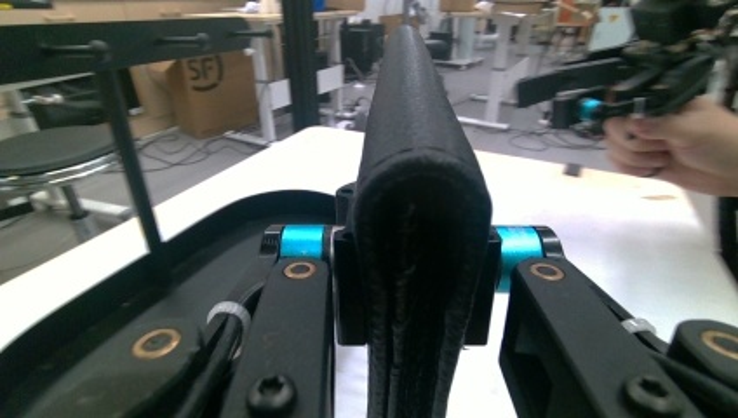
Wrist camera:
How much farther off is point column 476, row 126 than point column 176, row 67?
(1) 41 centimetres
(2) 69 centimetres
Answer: 1
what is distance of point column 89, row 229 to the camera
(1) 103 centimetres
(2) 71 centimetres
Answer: 1
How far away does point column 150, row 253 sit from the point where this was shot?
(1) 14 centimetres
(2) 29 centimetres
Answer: 2
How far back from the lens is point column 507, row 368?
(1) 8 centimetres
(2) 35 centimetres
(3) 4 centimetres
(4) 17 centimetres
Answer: 1
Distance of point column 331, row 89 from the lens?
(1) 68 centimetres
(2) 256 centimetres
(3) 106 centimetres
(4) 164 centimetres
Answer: 2
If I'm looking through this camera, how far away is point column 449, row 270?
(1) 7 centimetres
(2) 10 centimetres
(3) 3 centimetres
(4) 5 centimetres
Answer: 1
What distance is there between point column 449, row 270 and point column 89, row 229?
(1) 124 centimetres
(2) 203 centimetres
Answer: 1
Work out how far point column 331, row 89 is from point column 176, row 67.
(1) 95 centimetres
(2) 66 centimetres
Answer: 1
